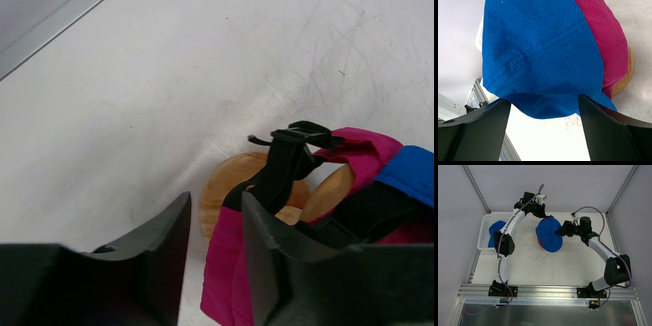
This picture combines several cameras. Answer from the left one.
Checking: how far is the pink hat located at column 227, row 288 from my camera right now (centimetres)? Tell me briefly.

About 17.4 cm.

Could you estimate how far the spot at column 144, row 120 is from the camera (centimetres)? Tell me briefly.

Roughly 32.9 cm from the viewpoint.

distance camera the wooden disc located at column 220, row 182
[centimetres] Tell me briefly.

I'd estimate 32.5 cm.

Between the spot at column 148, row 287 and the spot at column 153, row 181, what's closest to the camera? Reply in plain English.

The spot at column 148, row 287, by the look of it.

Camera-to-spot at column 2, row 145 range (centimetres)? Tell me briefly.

Depth: 29.2 cm.

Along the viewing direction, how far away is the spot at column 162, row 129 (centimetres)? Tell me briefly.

The depth is 33.3 cm.

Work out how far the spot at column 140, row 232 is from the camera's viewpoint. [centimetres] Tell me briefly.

9.0 cm from the camera.

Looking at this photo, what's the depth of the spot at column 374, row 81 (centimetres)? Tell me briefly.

Roughly 41.5 cm.

